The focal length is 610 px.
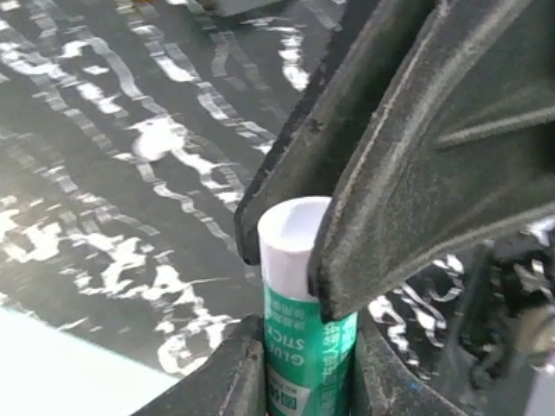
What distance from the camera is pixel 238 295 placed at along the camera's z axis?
1.495ft

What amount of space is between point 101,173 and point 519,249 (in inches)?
16.29

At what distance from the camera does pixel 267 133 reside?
530mm

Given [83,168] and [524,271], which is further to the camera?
[524,271]

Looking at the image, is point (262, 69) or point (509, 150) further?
point (262, 69)

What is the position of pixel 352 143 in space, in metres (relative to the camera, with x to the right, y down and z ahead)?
(0.015, -0.013, 0.120)

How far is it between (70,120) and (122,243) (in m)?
0.093

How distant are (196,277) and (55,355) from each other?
0.369 ft

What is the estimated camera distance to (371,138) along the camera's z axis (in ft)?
0.350

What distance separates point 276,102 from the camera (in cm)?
54.7

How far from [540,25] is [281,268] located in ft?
0.239

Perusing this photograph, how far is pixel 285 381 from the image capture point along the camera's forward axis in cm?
12.4

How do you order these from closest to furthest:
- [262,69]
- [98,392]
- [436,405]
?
[436,405]
[98,392]
[262,69]

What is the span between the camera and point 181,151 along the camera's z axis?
474mm

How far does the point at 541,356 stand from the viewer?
2.080ft

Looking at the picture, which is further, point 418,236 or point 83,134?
point 83,134

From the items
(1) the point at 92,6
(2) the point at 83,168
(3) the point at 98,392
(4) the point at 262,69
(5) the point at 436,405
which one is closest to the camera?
(5) the point at 436,405

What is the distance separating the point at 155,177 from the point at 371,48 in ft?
1.161

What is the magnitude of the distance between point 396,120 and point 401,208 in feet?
0.057

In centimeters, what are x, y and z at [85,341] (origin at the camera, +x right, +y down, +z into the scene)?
(-12.0, 8.5, 38.3)

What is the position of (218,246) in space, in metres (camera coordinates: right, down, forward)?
(-0.044, 0.030, 0.462)

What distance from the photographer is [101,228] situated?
41.6 centimetres

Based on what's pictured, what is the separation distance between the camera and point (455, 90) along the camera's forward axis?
112 millimetres
